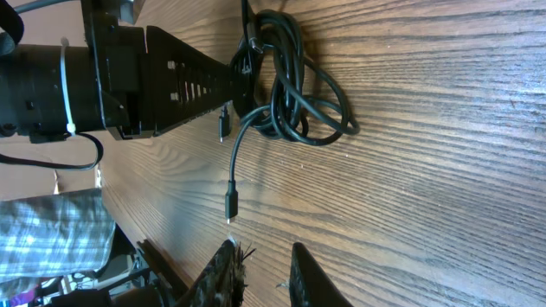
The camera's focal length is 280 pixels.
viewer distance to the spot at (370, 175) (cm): 18.1
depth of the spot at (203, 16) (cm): 31.3
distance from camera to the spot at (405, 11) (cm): 15.6
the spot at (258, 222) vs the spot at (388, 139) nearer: spot at (388, 139)
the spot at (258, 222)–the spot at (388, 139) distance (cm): 15.3
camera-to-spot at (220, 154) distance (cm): 31.3
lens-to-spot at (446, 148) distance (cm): 14.8
